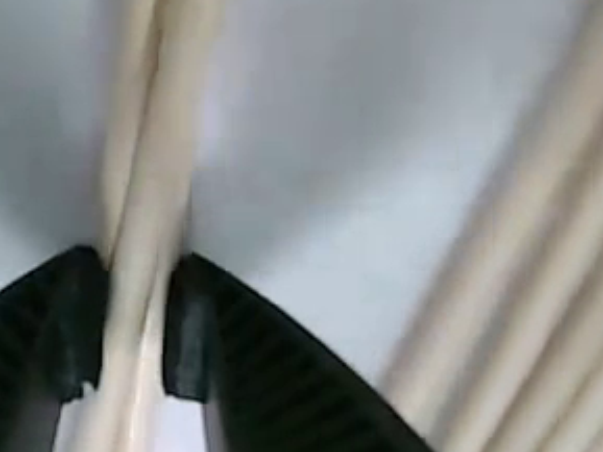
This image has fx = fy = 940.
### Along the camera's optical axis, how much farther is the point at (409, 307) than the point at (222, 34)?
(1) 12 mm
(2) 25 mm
(2)

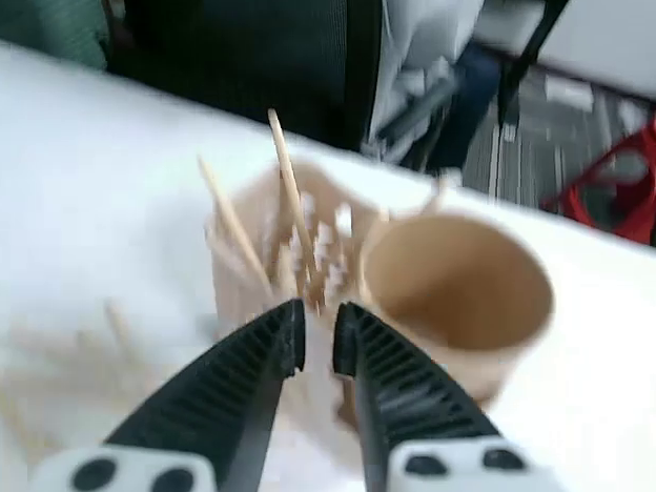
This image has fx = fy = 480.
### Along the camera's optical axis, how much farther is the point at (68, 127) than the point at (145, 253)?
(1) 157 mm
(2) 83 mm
(2)

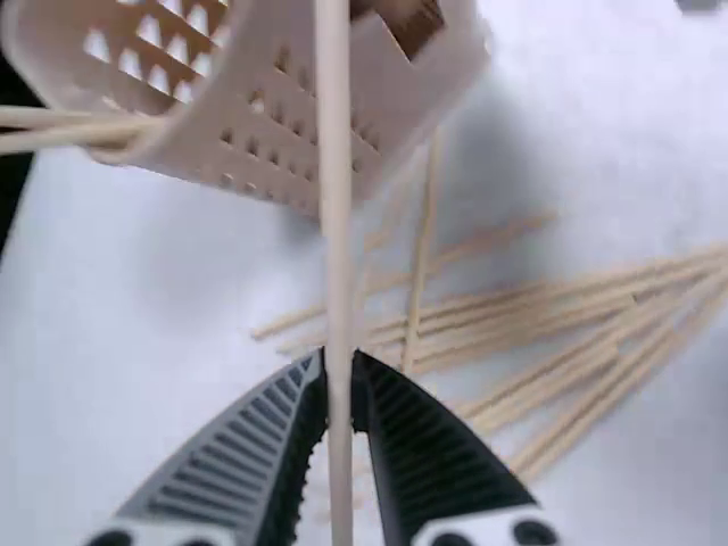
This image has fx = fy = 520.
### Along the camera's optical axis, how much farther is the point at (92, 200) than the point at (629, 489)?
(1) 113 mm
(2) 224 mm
(1)

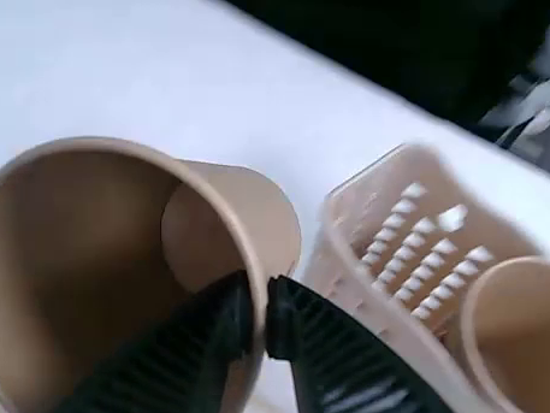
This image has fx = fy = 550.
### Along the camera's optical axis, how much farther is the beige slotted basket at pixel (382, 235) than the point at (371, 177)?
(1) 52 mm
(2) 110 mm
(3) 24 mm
(1)

